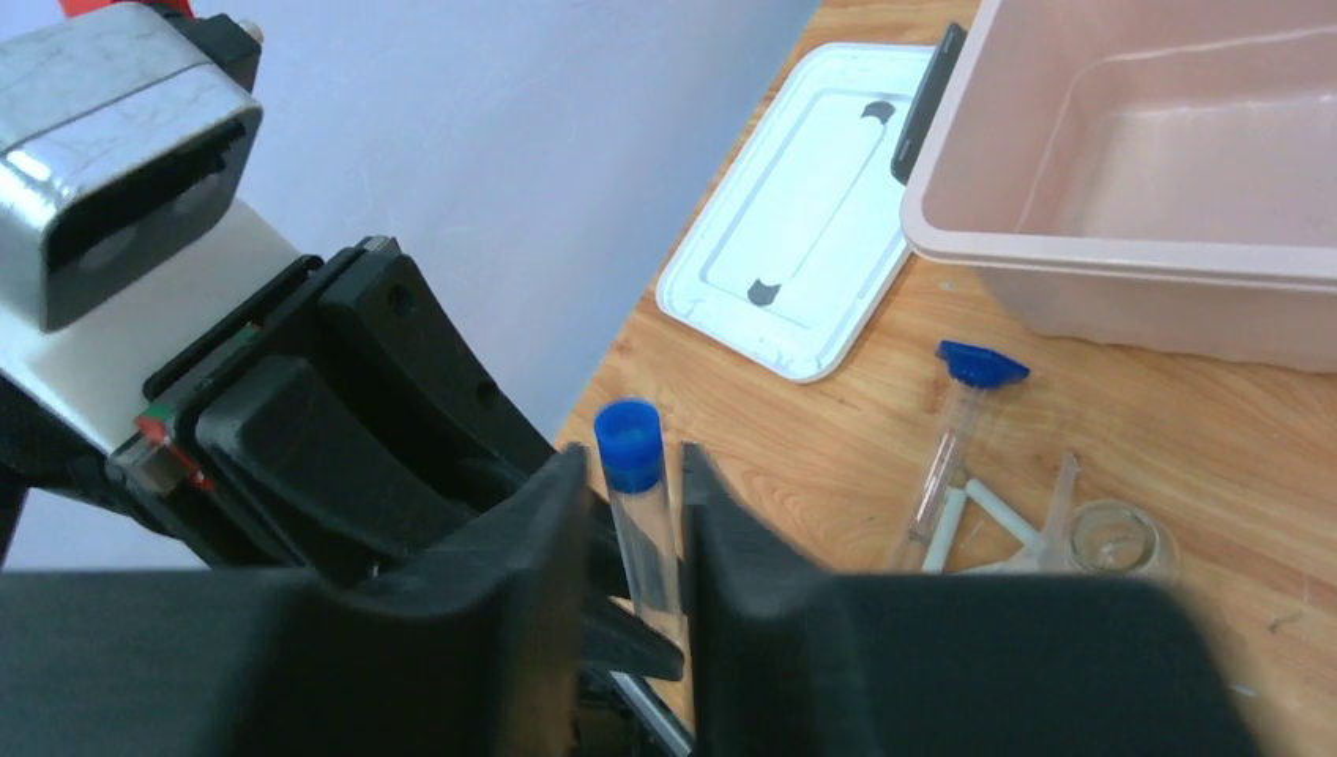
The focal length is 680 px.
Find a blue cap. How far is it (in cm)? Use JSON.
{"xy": [628, 437], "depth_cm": 14.3}
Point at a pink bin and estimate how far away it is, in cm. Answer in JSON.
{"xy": [1126, 174], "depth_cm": 42.2}
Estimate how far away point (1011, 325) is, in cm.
43.3
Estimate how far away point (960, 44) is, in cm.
38.0
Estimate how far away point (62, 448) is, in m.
0.173
